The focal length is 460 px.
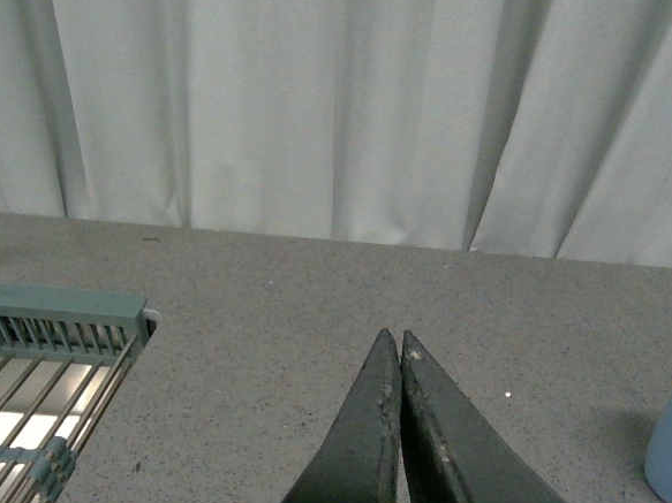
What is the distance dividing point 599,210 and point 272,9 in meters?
0.48

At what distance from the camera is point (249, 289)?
1.841 ft

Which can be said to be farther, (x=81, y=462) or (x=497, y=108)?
(x=497, y=108)

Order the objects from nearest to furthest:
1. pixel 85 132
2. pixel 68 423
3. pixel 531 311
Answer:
pixel 68 423
pixel 531 311
pixel 85 132

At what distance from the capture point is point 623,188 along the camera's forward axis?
57.7 cm

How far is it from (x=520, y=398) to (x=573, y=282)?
0.793ft

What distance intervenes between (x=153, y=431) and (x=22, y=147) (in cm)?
46.6

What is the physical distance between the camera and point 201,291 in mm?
556

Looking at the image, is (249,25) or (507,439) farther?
(249,25)

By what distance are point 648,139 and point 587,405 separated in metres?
0.33

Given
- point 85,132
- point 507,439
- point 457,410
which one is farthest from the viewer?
point 85,132

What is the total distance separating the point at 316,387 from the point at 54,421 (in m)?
0.25

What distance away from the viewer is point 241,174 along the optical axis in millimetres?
633

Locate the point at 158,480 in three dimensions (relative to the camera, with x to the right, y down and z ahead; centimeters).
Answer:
(-13.7, 17.7, 35.3)

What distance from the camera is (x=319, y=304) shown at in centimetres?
54.3

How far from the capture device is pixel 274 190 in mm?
636

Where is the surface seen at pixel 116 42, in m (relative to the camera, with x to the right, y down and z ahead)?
(-0.258, -0.247, 0.549)

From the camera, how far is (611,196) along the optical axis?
0.59 metres

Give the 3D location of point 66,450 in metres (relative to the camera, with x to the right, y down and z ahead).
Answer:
(-0.224, 0.166, 0.382)

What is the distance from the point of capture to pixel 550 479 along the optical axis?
0.37 m

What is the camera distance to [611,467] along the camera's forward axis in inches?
14.97

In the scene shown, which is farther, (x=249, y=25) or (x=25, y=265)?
(x=25, y=265)

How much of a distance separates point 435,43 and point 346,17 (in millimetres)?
103
